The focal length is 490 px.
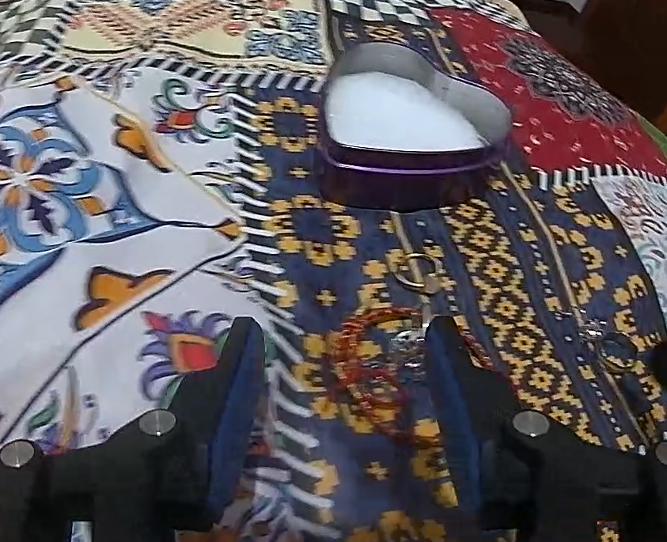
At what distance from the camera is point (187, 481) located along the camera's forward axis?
7.1 cm

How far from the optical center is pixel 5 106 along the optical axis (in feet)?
0.581

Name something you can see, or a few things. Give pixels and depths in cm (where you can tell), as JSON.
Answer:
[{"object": "small gold ring", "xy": [416, 271]}, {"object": "purple heart-shaped box", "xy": [408, 130], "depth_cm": 20.9}]

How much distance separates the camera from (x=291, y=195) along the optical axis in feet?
0.703

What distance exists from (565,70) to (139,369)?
32.4 cm

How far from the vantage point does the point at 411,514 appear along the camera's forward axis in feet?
0.439

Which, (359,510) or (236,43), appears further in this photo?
(236,43)

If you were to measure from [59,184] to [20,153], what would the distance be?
0.024 meters

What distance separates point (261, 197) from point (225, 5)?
0.502 ft

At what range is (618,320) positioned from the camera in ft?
0.622

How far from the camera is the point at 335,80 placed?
0.738 feet

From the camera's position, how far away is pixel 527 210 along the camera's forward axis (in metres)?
0.219

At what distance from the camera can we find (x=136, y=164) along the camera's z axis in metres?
0.194

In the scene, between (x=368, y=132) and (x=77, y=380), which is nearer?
(x=77, y=380)

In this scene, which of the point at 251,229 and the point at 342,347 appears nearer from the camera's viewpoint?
the point at 342,347

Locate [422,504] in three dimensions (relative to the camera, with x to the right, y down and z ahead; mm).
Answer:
(27, 73, 137)

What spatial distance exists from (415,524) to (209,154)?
0.176 meters

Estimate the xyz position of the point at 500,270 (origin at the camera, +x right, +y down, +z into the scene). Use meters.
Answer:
(0.071, 0.001, 0.200)
